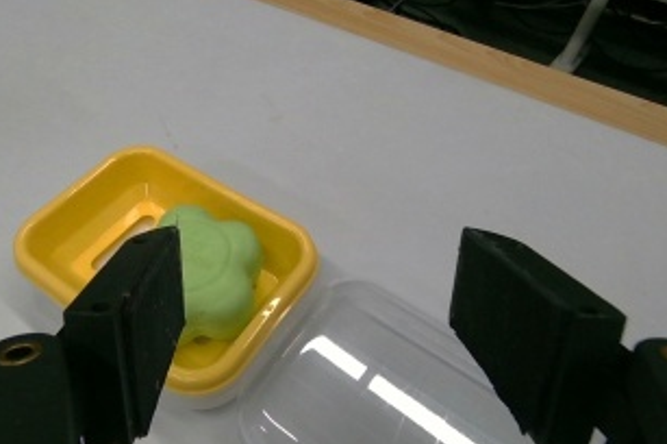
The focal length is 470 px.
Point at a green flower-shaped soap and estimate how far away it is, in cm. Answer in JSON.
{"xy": [222, 249], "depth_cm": 20.4}
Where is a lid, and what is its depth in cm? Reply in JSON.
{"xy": [379, 423], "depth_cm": 20.3}
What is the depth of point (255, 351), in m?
0.19
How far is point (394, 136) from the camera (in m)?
0.31
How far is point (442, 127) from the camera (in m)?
0.32
